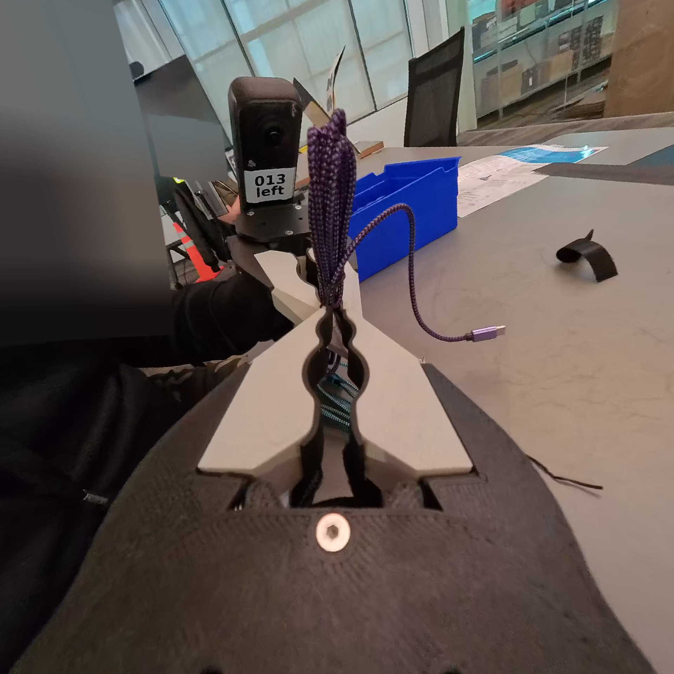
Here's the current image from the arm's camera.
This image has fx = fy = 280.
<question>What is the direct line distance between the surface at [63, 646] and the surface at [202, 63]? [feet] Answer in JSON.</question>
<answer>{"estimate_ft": 18}</answer>
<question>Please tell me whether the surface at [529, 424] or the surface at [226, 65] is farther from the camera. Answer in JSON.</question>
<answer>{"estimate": "surface at [226, 65]"}</answer>
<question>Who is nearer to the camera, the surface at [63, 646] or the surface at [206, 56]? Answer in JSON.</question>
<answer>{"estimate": "surface at [63, 646]"}</answer>
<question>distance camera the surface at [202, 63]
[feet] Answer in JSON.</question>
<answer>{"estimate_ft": 12}</answer>
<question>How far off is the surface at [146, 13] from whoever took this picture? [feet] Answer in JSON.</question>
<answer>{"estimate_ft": 11}</answer>
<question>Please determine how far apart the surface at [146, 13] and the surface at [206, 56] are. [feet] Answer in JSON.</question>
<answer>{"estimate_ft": 2}</answer>
